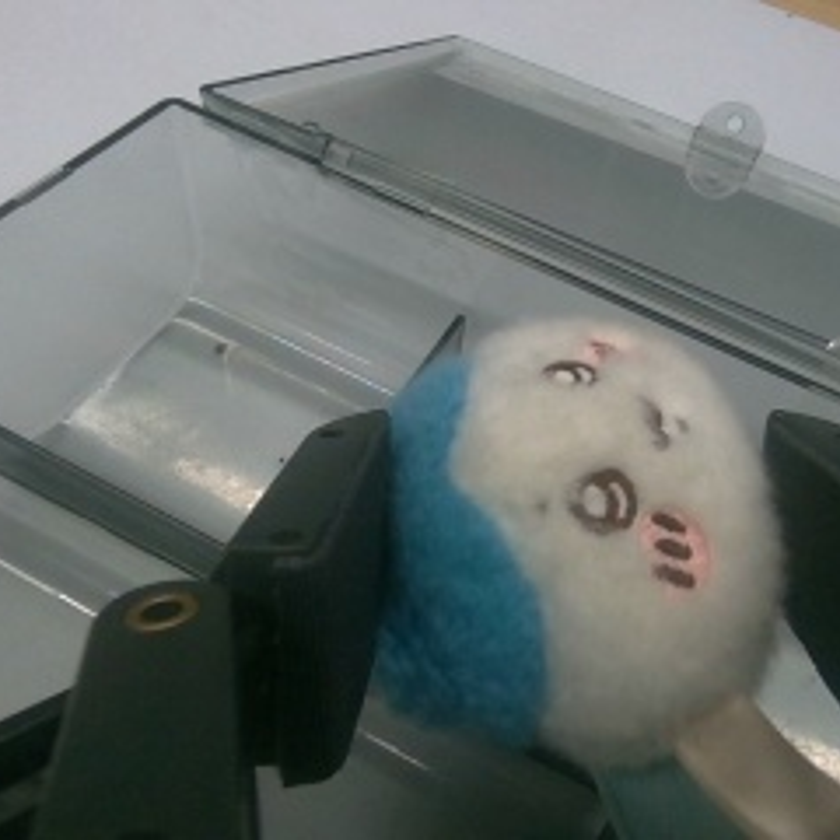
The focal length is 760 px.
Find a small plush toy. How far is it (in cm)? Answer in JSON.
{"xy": [589, 554], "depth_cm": 7.2}
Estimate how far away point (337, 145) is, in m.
0.130
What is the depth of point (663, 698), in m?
0.073
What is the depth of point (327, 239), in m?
0.141
